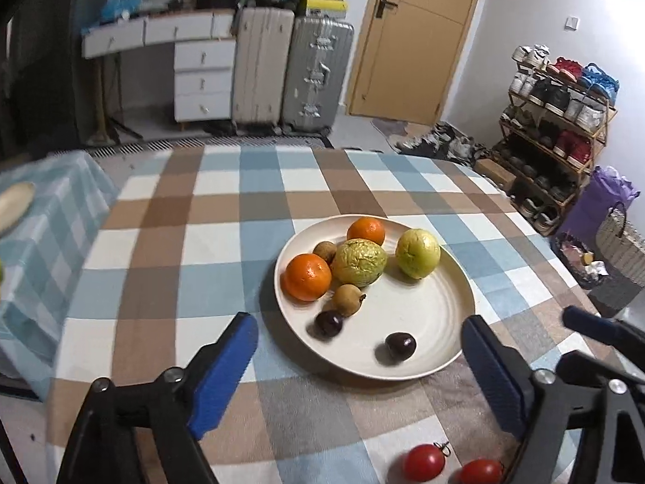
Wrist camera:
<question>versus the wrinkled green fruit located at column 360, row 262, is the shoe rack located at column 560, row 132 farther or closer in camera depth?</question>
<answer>Farther</answer>
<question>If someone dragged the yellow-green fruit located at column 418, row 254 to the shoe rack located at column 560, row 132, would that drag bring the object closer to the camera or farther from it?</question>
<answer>Farther</answer>
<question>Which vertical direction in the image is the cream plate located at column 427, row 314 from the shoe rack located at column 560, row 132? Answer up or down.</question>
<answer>Down</answer>
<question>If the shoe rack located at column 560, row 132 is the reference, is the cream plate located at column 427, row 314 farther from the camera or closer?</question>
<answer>Closer</answer>
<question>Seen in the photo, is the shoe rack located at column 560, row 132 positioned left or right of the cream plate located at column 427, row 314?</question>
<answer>Right</answer>
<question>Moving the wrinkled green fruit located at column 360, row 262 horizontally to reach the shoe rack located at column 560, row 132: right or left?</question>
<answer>Right</answer>
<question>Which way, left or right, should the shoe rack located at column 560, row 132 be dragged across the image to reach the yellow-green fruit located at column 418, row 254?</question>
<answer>Left</answer>
